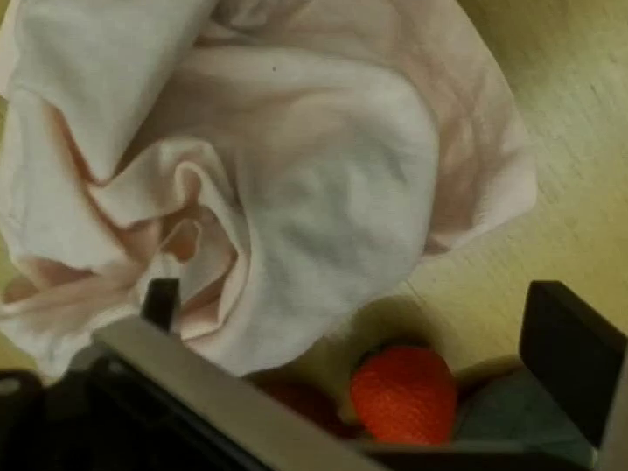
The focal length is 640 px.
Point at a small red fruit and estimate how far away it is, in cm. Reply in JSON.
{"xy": [405, 395], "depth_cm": 27.9}
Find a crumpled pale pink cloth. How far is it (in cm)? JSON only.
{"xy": [317, 122], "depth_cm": 21.2}
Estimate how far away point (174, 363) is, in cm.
10.5
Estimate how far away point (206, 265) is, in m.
0.217
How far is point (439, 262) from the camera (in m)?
0.281
